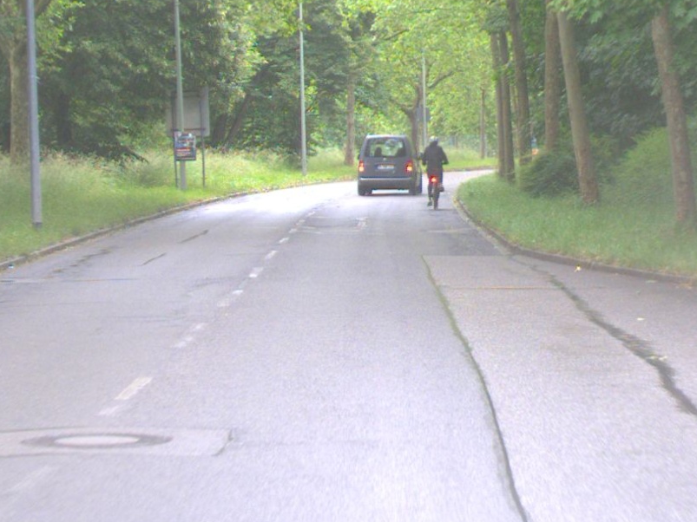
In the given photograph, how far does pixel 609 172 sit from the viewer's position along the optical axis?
49.5 meters

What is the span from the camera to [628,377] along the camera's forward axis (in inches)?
782

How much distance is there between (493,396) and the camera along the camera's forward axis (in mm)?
18455

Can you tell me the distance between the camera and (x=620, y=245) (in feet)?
122

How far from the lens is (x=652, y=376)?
20.1 m

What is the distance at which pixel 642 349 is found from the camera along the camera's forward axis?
22761mm

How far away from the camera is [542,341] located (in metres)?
23.7
